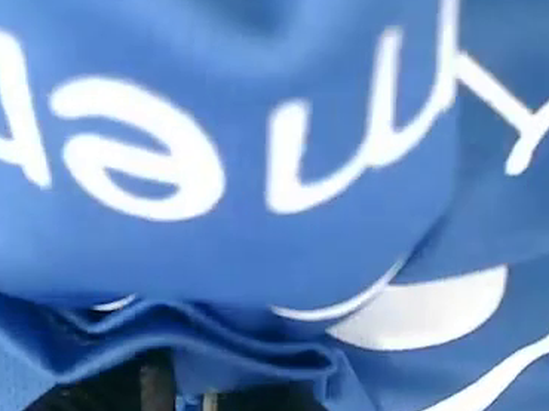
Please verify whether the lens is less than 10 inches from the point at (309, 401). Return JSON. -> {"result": true}
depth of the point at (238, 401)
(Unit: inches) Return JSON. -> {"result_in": 4.5}
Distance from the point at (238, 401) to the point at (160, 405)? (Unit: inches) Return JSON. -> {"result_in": 0.6}
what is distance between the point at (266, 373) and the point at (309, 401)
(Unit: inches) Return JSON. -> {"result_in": 0.4}
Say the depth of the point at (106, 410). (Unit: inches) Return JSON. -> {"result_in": 4.1}
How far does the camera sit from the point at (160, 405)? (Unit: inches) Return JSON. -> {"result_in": 4.6}
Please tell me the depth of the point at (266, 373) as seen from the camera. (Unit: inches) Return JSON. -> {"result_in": 4.5}
